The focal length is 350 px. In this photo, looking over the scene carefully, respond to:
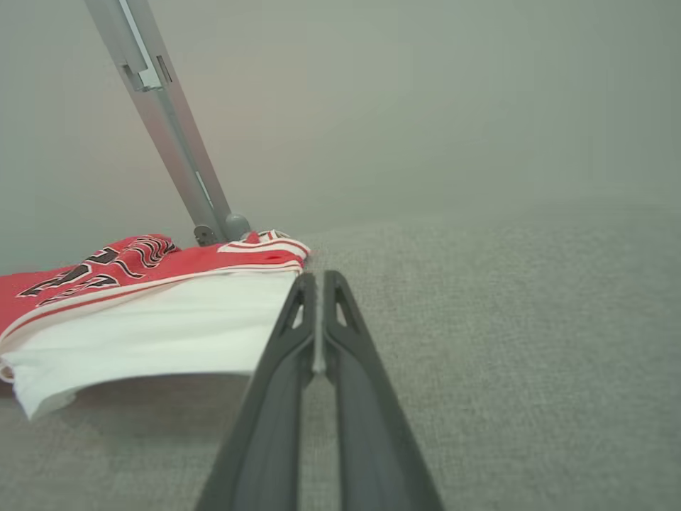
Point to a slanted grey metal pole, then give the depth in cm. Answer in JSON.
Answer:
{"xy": [165, 121], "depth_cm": 51.8}

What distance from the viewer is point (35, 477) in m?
0.146

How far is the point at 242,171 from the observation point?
581 millimetres

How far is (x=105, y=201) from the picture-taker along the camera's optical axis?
1.939 feet

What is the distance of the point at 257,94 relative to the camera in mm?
503

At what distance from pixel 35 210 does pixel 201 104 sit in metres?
0.399

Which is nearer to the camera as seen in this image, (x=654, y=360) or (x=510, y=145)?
(x=654, y=360)

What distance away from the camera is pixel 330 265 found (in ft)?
0.805

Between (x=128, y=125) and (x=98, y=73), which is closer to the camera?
(x=98, y=73)

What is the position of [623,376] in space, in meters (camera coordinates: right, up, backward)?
(0.122, -0.053, -0.160)

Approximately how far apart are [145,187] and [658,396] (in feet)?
2.169

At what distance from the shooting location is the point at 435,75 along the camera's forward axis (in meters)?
0.496

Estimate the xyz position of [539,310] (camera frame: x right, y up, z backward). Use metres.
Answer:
(0.103, -0.029, -0.192)

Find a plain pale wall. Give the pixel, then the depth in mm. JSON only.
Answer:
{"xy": [491, 106], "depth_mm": 524}

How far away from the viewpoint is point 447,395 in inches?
6.33

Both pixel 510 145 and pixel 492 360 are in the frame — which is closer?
pixel 492 360

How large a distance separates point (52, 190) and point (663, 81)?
974 mm

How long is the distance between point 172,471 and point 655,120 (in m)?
0.724

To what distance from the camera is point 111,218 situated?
614 millimetres
